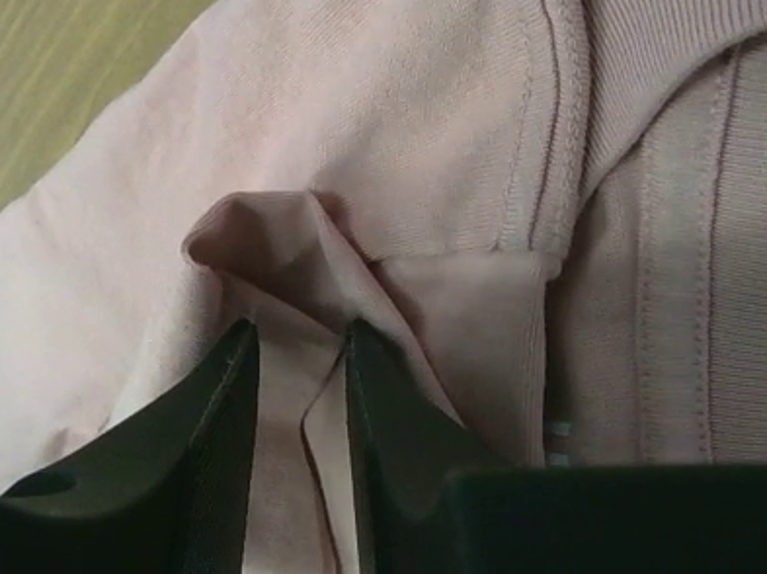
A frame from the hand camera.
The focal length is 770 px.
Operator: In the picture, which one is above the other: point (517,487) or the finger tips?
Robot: the finger tips
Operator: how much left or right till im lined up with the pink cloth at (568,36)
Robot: 39 mm right
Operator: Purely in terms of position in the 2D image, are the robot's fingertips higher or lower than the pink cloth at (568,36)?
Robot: lower
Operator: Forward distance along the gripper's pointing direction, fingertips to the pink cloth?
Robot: 8 mm
